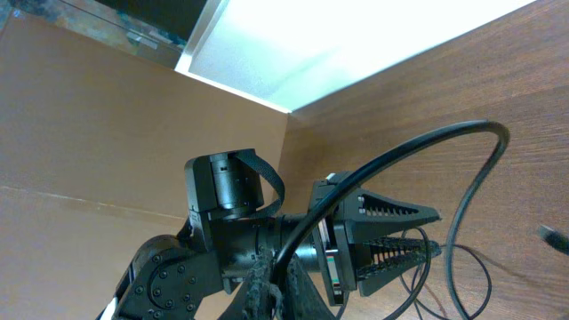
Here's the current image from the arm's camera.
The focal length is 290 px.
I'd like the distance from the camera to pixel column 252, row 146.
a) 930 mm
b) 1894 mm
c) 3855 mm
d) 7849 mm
a)
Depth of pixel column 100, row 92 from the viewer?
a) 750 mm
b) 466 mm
a)
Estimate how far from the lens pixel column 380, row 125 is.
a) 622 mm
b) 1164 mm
a)
